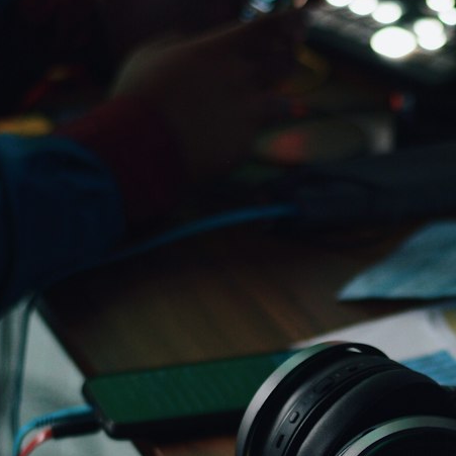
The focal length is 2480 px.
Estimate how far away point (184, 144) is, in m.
1.472
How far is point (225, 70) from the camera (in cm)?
151.0
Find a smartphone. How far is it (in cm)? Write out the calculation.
Pixel: (179, 397)
Edges: (95, 413), (294, 353)
Span in pixels = sqrt((294 - 95)**2 + (413 - 353)**2) = 208 px
True span ~ 10.5 cm
Distance = focal length * true span / span in pixels = 2480 * 10.5 / 208 = 125.2 cm
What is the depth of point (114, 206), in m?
1.415
